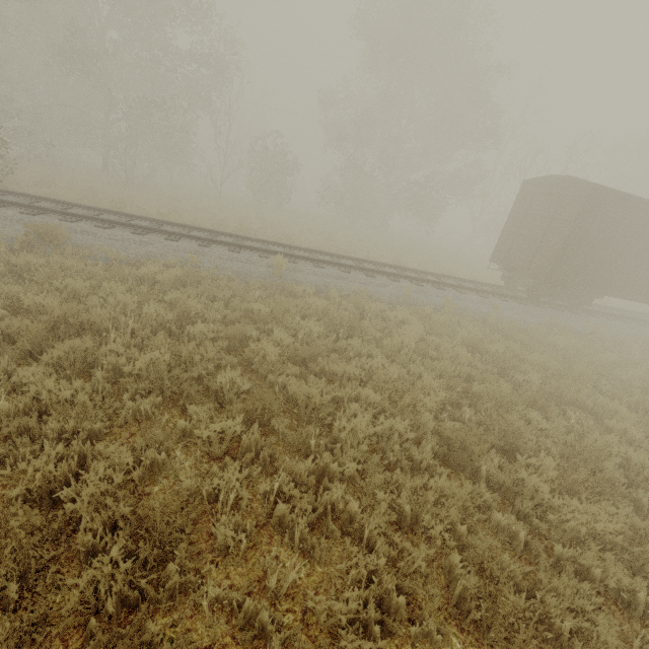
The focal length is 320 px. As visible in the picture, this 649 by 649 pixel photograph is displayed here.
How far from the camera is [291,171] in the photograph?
26.1 m

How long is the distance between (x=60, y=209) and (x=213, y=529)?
1144 cm

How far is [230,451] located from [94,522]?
64.9 inches

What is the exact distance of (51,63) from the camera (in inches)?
693

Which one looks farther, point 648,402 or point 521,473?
point 648,402

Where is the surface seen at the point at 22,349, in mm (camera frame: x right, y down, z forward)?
(-4510, 371, 4852)

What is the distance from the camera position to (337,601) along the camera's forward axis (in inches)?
111

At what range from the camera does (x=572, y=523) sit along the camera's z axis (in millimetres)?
3768

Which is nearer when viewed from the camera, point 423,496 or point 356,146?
point 423,496

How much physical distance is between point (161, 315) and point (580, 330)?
1505 cm

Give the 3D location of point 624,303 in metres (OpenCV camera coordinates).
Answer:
(20.37, -1.41, 22.06)

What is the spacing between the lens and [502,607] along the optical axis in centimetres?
290

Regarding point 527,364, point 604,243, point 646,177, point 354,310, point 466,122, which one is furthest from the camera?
point 646,177

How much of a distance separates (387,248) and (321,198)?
9.90m

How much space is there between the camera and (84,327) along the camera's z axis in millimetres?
5629

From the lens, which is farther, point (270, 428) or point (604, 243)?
point (604, 243)

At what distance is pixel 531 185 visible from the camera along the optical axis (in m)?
13.8

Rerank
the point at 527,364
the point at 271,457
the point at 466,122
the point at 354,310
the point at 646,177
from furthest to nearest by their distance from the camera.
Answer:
1. the point at 646,177
2. the point at 466,122
3. the point at 354,310
4. the point at 527,364
5. the point at 271,457

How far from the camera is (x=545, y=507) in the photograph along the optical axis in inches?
172

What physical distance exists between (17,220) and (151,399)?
29.0 ft

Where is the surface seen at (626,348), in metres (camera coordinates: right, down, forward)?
(10.96, 0.87, 11.79)

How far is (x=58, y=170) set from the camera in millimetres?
19734

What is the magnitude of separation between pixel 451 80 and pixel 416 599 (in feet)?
110
